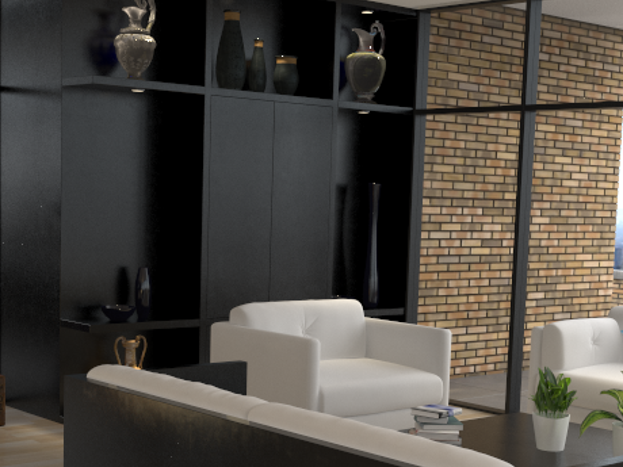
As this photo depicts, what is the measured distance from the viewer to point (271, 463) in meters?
3.44

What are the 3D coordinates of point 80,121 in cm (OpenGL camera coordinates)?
(-137, 66, -721)

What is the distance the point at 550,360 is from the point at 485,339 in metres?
1.60

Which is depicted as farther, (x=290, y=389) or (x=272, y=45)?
(x=272, y=45)

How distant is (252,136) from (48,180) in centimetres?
130

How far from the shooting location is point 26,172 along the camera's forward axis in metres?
7.46

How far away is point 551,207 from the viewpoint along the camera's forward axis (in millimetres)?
7677

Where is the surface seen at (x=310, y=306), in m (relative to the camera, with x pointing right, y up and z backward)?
(0.00, -0.40, -6.47)

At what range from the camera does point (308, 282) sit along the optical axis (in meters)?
7.97

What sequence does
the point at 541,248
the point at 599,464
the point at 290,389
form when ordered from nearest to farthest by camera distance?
the point at 599,464 → the point at 290,389 → the point at 541,248

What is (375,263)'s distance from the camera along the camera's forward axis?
854 cm

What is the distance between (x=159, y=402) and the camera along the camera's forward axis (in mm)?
3878

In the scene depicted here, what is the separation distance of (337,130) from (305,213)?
890 mm

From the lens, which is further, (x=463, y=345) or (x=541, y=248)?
(x=463, y=345)

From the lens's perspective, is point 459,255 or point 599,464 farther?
point 459,255

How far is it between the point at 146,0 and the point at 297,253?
185 centimetres

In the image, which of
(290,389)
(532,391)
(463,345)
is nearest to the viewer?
(290,389)

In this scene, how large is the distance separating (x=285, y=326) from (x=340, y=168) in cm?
250

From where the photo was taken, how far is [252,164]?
763 centimetres

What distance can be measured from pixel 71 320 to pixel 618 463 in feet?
15.0

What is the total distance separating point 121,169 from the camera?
7.41 metres

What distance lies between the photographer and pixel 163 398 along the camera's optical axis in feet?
12.9

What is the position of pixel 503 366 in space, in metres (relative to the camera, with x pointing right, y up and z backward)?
(1.29, -0.89, -7.96)
